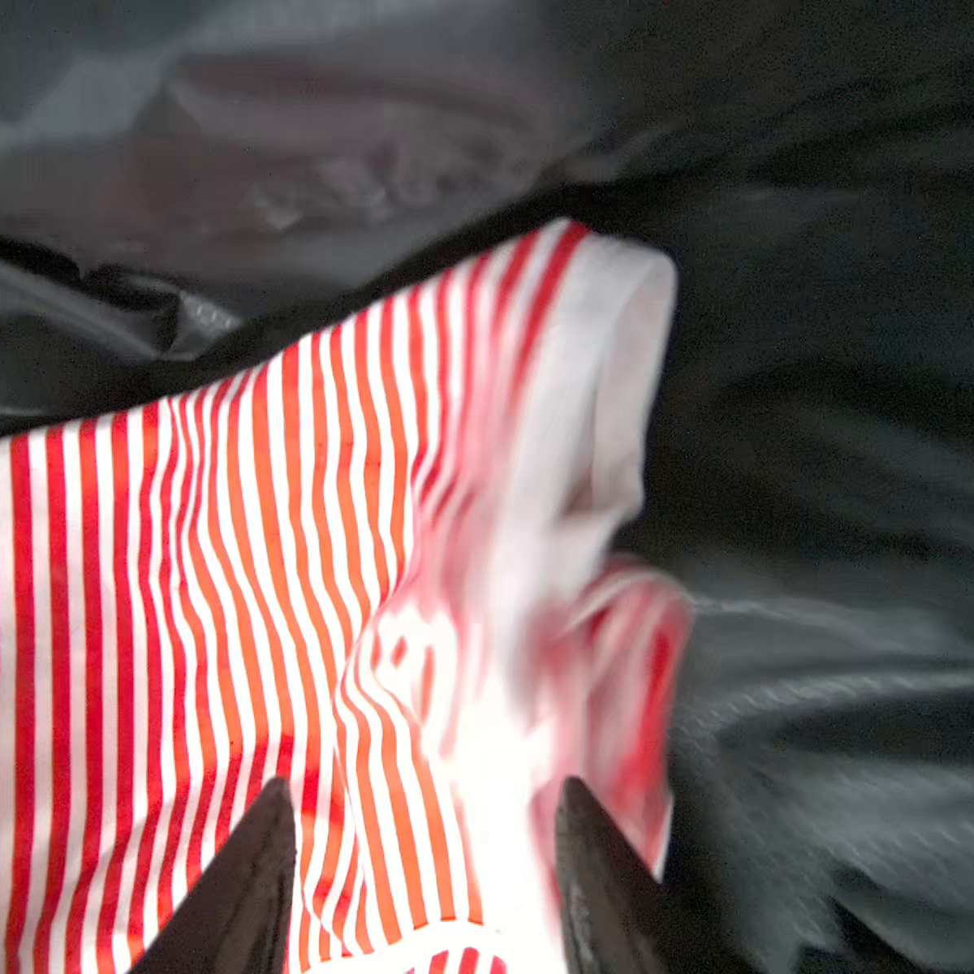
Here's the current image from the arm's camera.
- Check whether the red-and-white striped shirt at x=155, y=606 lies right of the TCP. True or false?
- False
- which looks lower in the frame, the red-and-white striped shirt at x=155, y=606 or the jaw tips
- The jaw tips
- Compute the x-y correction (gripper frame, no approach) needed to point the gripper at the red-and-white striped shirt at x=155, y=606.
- Left 9.2 centimeters / down 2.8 centimeters
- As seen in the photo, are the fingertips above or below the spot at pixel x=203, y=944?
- Above
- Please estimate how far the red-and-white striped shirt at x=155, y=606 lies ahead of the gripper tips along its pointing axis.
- 8.7 centimeters
